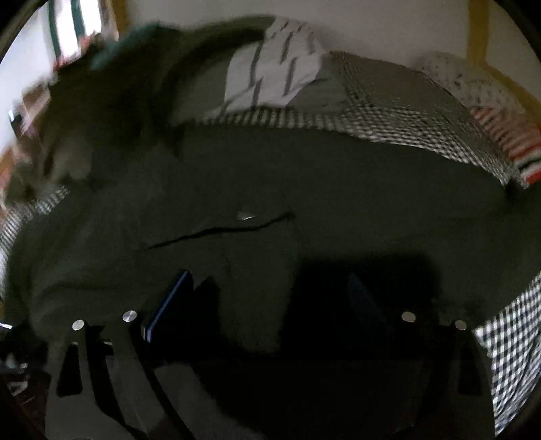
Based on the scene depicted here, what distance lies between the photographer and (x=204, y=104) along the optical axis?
0.32 meters

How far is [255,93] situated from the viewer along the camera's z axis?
0.33 meters

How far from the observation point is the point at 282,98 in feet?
1.10

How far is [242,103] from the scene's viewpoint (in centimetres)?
32.8
